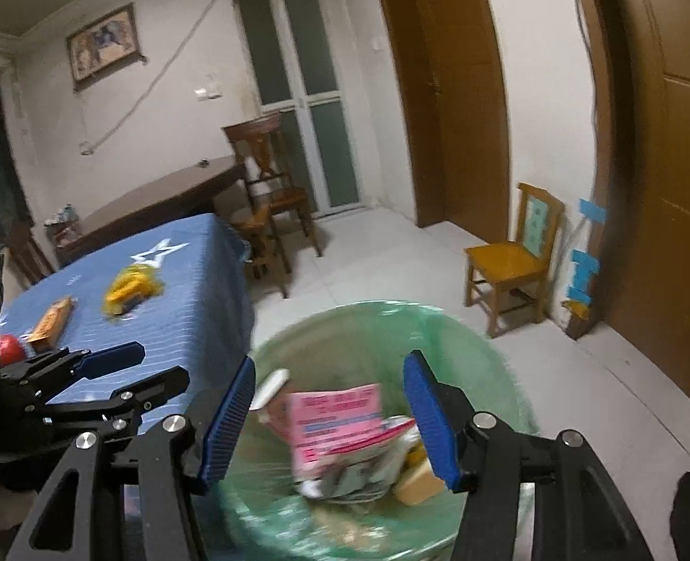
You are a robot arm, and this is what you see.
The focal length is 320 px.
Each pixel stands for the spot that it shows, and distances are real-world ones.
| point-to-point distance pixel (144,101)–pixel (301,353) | 2292 mm |
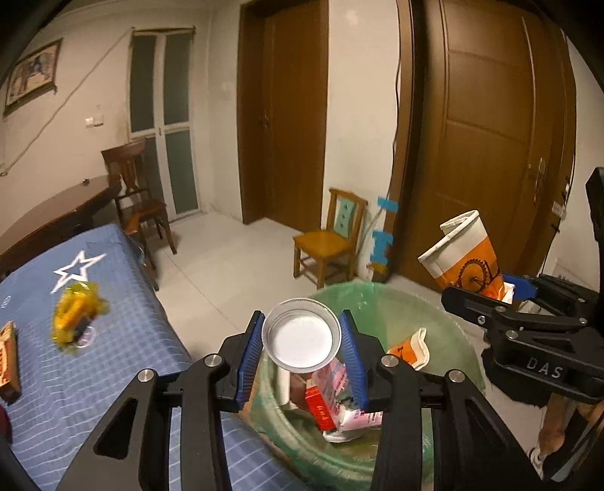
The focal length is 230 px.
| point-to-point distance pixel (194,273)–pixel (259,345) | 1482 mm |
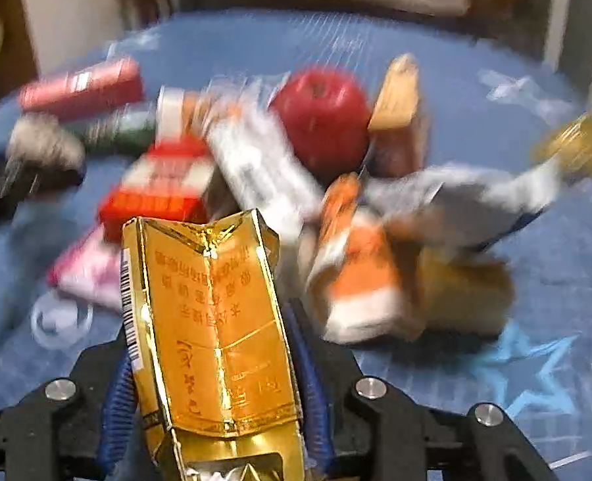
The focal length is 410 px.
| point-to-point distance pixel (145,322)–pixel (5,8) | 1575 mm |
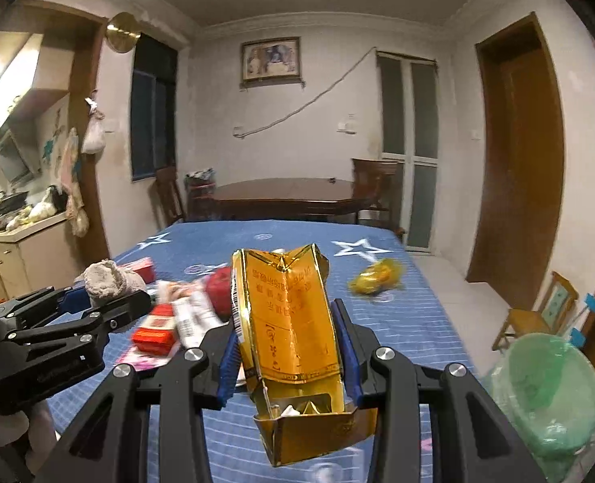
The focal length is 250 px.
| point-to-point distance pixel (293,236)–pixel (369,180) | 1587 mm |
